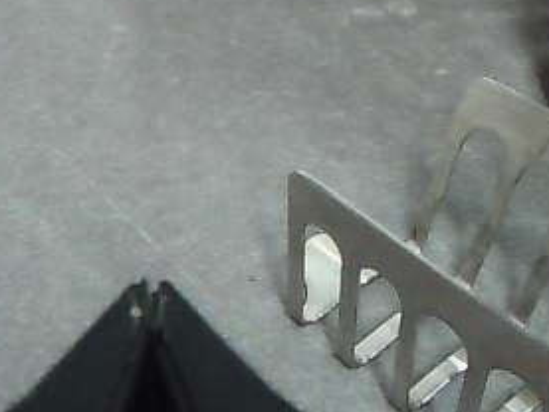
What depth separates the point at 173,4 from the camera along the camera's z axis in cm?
40.5

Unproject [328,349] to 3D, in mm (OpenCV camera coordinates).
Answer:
(14, 40, 261)

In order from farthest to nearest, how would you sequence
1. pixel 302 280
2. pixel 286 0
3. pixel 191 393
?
pixel 286 0 → pixel 302 280 → pixel 191 393

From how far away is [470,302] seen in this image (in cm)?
19.4

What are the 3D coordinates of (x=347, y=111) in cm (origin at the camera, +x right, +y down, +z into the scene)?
(2.8, -3.7, 35.3)

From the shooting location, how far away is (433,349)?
0.870ft

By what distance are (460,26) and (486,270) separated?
15.6 centimetres

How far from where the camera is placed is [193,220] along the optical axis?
0.965ft

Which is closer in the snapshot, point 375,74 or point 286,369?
point 286,369

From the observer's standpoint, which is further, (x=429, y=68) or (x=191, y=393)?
(x=429, y=68)

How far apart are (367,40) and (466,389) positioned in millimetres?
216

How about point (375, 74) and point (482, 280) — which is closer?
point (482, 280)

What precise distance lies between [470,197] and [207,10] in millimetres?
152

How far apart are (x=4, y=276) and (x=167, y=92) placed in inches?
4.49

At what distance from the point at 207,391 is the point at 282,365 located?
0.519ft

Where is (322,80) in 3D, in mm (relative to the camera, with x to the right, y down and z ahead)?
(19, -51, 368)

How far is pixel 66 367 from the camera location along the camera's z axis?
10.2 centimetres

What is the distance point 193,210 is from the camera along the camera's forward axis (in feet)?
0.976

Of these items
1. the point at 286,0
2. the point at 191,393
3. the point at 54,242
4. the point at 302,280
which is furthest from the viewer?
the point at 286,0

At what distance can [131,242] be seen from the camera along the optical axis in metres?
0.282

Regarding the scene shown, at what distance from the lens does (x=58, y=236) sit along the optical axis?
28.0 centimetres

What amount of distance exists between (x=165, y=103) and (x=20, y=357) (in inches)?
5.16

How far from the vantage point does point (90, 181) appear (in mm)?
303
